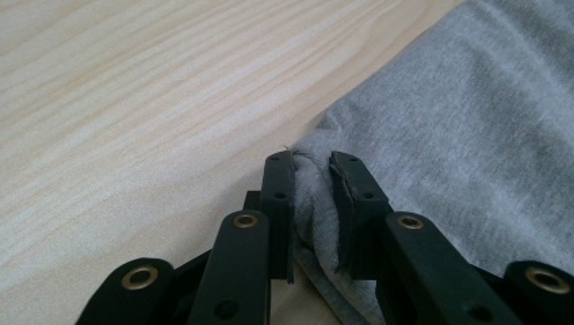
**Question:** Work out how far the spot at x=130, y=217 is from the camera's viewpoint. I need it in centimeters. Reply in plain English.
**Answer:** Measured from the camera, the spot at x=130, y=217 is 10.3 cm away.

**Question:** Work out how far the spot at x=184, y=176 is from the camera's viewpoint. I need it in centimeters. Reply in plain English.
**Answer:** Measured from the camera, the spot at x=184, y=176 is 11.3 cm away.

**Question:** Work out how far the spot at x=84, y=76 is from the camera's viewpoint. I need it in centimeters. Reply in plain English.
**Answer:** Measured from the camera, the spot at x=84, y=76 is 12.5 cm away.

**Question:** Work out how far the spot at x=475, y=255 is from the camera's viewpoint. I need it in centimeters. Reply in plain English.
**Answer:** Measured from the camera, the spot at x=475, y=255 is 9.2 cm away.

